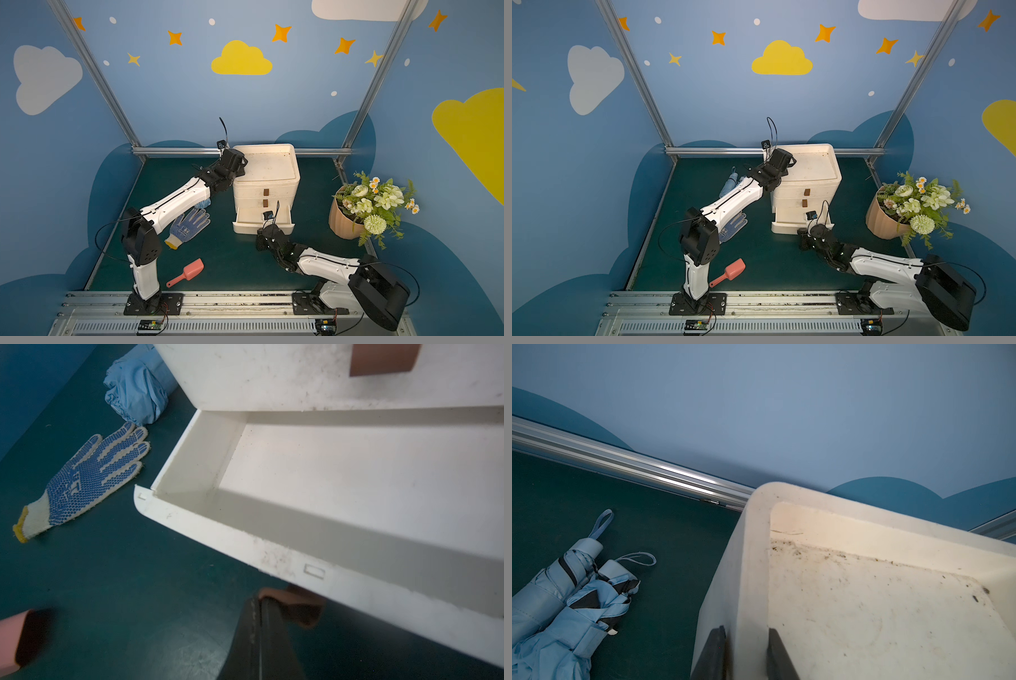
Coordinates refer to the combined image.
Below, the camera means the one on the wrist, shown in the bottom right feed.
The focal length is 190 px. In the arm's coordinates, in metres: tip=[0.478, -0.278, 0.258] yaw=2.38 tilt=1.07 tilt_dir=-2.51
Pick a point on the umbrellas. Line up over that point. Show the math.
Umbrellas: pixel (537, 600)
Spot straight below the gripper: (744, 633)
Offset right in the image: about -0.202 m
Offset up in the image: about 0.047 m
Image right, in the arm's axes = (cos(yaw), sin(yaw)) = (cos(2.38), sin(2.38)) = (-0.724, 0.690)
Image up, in the arm's axes = (-sin(yaw), cos(yaw)) = (-0.690, -0.724)
Move = offset right * image right + offset up * image up = -0.202 * (-0.724, 0.690) + 0.047 * (-0.690, -0.724) = (0.114, -0.173) m
Target = tip + move = (0.478, -0.278) + (0.114, -0.173) = (0.592, -0.451) m
Length of the move = sqrt(0.114^2 + (-0.173)^2) = 0.207 m
Lined up before moving (within 0.02 m)? 0.207 >= 0.02, so no
